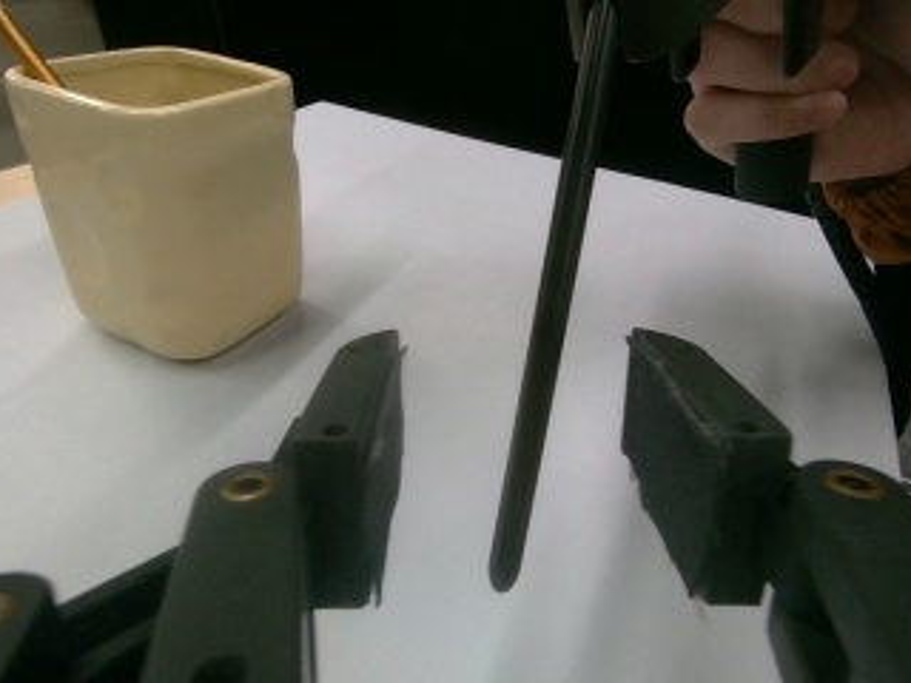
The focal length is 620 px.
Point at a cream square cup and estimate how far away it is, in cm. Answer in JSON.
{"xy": [160, 149], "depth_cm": 21.0}
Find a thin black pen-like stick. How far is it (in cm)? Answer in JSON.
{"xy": [599, 55], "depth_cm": 10.7}
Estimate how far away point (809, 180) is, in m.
0.22
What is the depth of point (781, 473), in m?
0.07
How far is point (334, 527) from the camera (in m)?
0.07
